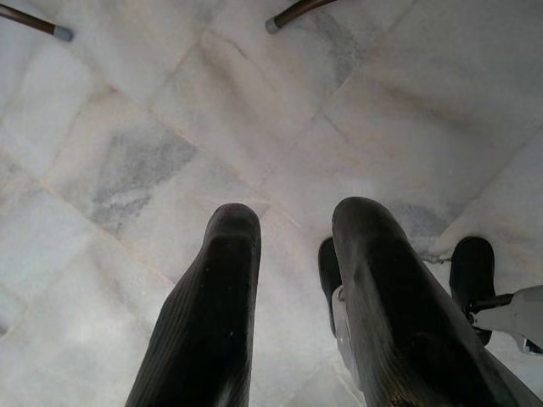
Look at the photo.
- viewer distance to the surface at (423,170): 631 millimeters.
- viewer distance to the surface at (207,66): 673 millimeters.
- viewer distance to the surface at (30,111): 710 millimeters.
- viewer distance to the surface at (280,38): 660 millimeters.
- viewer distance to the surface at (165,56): 682 millimeters.
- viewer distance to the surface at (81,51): 699 millimeters.
